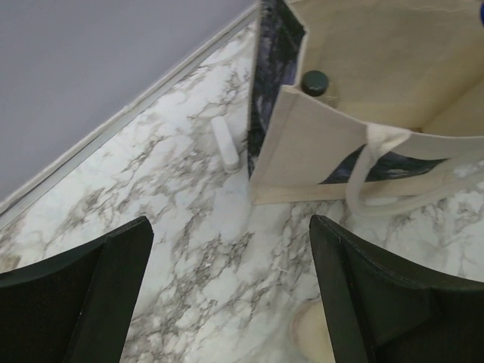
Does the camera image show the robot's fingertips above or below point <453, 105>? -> Below.
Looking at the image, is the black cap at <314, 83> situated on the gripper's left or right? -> Right.
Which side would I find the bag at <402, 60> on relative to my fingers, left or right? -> Right.
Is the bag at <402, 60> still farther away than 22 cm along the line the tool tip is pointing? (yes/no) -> Yes.
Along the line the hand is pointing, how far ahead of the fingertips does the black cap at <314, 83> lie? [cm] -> Approximately 27.6 cm.
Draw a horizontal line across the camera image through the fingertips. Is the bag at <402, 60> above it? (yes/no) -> Yes.
